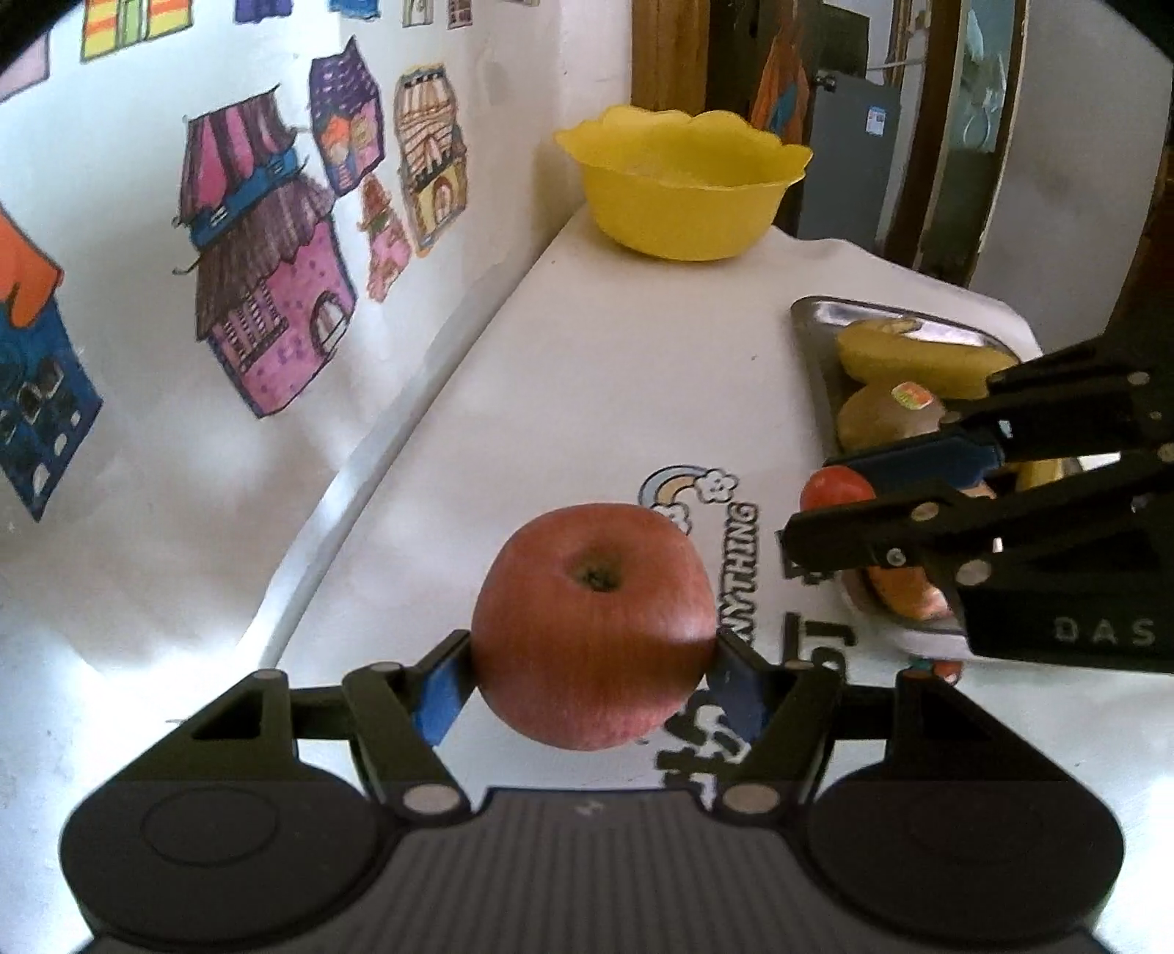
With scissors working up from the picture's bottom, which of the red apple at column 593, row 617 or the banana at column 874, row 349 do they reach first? the red apple
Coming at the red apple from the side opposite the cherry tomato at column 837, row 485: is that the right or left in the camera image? left
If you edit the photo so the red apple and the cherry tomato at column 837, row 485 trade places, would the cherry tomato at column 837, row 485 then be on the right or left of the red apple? left
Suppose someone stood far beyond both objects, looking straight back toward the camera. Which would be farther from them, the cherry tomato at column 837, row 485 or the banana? the cherry tomato
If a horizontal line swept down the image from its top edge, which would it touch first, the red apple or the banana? the banana
